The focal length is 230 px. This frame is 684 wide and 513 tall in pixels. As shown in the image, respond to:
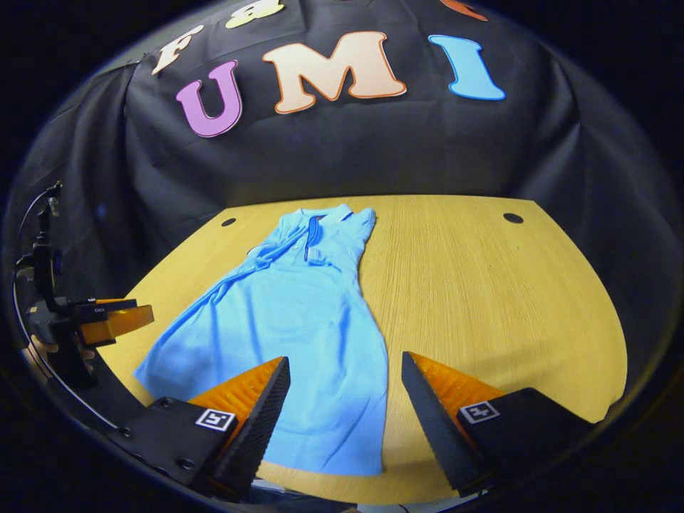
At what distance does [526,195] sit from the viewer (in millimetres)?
524

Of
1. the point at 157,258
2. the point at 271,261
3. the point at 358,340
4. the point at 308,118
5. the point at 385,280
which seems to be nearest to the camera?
the point at 358,340

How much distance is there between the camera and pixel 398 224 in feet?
1.639

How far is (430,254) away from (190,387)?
0.474 meters

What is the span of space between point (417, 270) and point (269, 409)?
0.327 meters

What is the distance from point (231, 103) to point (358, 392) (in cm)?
84.1

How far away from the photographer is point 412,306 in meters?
0.304

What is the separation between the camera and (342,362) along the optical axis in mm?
251

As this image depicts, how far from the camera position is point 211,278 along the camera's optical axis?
0.442 metres

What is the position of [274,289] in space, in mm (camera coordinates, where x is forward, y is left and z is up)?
(383, 118, -65)

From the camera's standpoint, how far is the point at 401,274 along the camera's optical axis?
36.2 cm

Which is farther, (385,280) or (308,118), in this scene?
(308,118)

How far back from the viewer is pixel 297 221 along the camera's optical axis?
56.5 centimetres

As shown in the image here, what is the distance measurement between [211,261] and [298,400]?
44.5 cm

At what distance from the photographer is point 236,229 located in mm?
638

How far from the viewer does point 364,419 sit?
182 mm

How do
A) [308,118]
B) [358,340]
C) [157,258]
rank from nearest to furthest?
[358,340] < [308,118] < [157,258]

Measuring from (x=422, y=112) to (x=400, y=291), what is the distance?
515mm

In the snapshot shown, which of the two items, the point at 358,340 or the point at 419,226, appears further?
the point at 419,226

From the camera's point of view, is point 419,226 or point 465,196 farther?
point 465,196

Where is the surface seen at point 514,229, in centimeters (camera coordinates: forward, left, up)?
(39.9, -38.3, 7.2)

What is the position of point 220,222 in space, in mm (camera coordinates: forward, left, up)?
(724, 433, 139)

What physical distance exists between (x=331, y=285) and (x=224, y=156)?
0.630 m
